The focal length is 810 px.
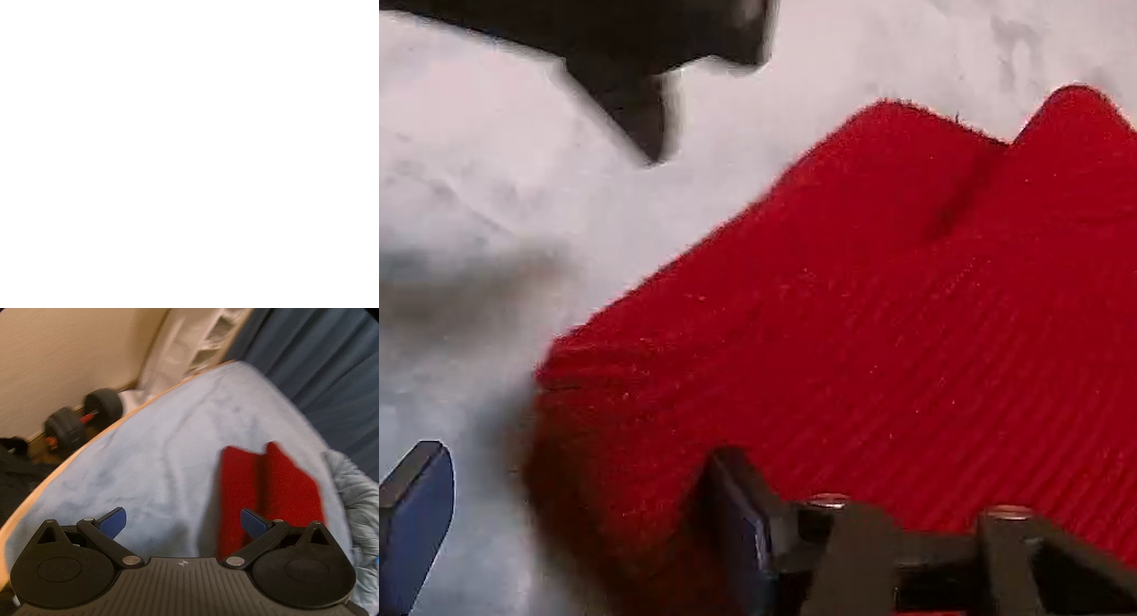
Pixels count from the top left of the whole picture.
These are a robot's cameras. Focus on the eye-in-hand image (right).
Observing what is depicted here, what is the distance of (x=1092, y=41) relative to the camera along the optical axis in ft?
1.783

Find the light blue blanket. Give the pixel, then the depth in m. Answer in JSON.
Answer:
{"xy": [414, 239], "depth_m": 0.196}

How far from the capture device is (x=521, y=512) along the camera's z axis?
0.164 meters

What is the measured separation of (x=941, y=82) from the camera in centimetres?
39.9

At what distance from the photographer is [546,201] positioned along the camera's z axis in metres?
0.221

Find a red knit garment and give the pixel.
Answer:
(1004, 370)

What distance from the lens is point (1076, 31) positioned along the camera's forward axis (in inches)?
21.25

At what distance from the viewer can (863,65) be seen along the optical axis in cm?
37.3

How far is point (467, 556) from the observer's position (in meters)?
0.154
